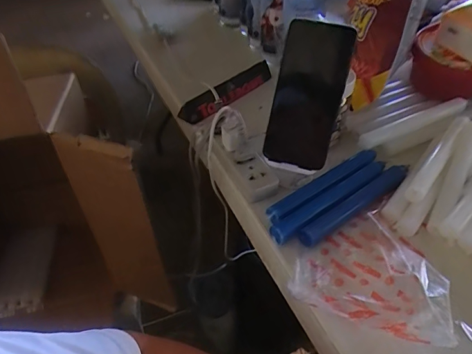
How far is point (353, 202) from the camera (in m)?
0.470
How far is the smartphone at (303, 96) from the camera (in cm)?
45.9
